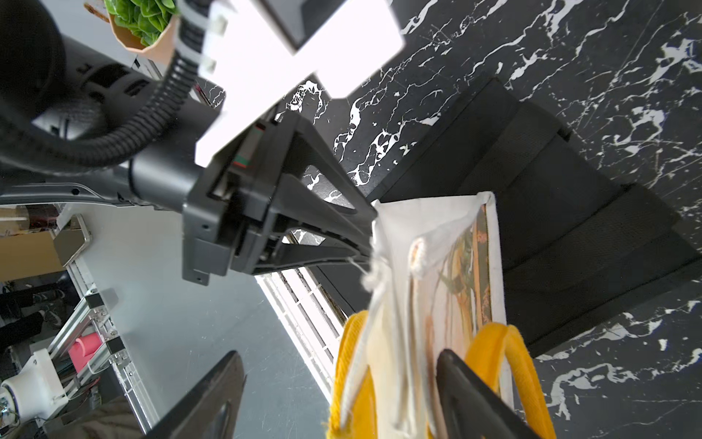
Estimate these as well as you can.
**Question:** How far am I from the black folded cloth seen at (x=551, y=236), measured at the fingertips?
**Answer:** Around 0.28 m

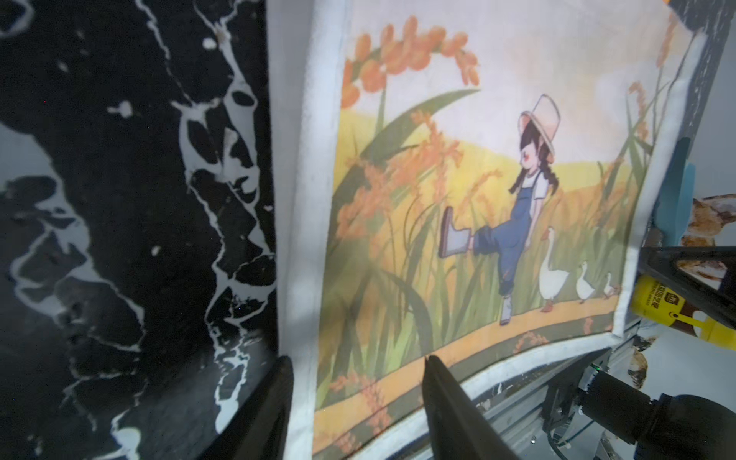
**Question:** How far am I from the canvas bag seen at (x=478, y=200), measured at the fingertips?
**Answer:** Around 0.10 m

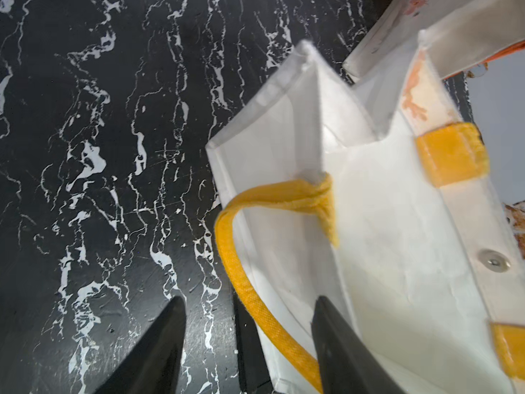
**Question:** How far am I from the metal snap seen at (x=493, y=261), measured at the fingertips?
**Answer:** Around 0.19 m

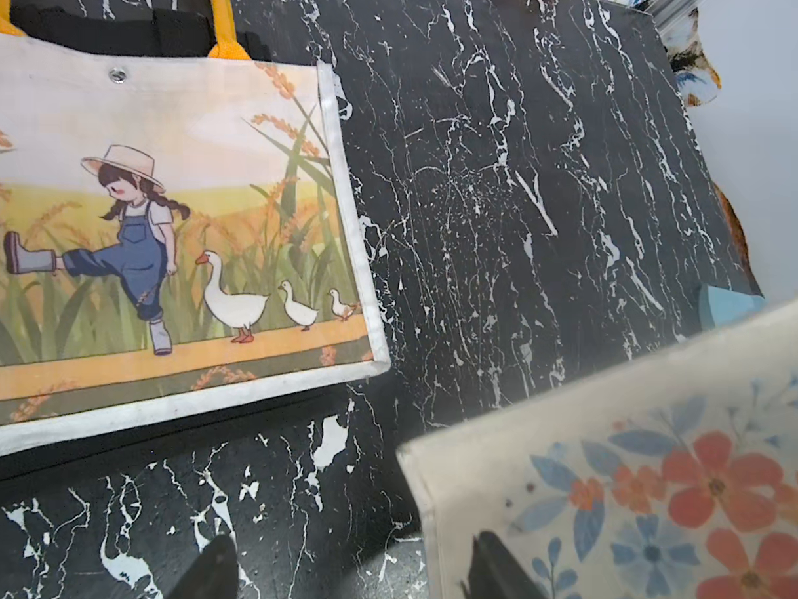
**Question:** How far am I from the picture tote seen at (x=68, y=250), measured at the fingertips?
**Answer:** Around 0.28 m

